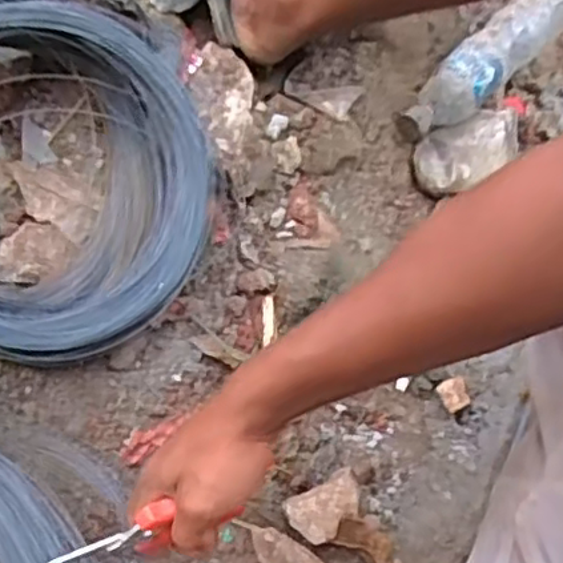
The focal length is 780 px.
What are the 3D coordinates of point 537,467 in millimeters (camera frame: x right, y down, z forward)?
(152, 113, 490)

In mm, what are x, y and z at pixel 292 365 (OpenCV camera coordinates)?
(6, 49, 454)

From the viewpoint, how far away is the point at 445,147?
2.950 feet

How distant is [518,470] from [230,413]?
184mm

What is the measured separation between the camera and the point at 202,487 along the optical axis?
18.59 inches

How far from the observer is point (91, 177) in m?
0.755

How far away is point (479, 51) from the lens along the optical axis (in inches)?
34.81

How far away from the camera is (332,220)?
84.4cm

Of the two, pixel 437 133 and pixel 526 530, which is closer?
pixel 526 530

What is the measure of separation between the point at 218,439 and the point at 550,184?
9.08 inches

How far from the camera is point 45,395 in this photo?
0.693m

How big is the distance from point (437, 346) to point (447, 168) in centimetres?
49.7

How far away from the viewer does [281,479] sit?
76.4 centimetres

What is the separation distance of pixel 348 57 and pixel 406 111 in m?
0.087

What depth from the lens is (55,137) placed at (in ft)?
2.473

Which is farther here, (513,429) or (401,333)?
(513,429)

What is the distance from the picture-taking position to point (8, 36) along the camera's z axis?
656 millimetres

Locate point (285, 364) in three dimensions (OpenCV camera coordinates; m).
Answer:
(0.002, 0.048, 0.456)

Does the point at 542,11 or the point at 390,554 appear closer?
the point at 390,554

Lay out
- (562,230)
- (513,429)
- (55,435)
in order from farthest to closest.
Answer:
(513,429), (55,435), (562,230)

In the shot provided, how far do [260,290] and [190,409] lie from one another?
0.440 feet

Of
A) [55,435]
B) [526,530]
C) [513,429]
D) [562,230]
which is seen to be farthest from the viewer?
[513,429]

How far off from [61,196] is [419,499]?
0.463 m
